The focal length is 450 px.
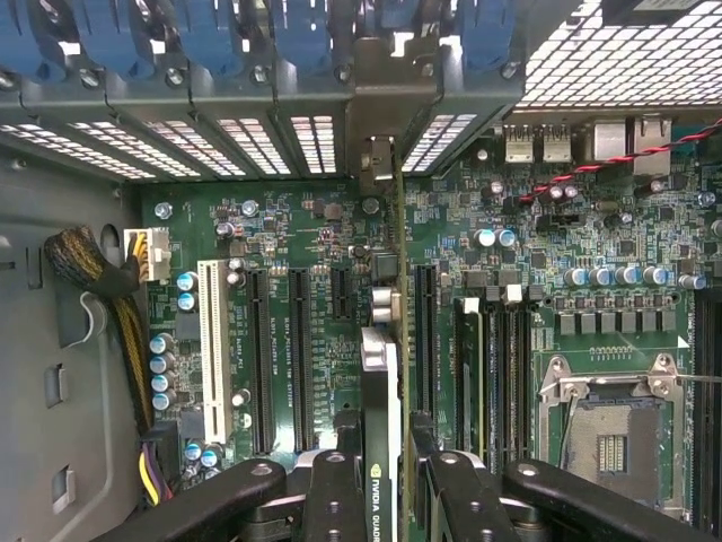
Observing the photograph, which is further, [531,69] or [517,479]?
[531,69]

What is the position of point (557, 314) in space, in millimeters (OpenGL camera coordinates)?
(98, -19, -220)

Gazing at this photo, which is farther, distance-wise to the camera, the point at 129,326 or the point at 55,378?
the point at 129,326

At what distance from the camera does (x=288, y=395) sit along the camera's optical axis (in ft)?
0.718

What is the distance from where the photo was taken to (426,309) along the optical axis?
8.51 inches

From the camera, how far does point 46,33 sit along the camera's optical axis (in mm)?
96

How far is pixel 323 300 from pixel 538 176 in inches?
4.80

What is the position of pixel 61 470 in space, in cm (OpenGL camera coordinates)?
(-10.8, -7.0, -15.9)

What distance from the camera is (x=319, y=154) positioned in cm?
16.8

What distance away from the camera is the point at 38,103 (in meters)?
0.106

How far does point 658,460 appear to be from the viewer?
226mm

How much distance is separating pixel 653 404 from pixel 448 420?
10.5cm

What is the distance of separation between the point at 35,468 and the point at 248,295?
4.04 inches

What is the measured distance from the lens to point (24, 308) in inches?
5.63

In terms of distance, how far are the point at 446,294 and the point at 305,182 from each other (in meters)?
0.088

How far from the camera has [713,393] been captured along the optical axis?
0.222m
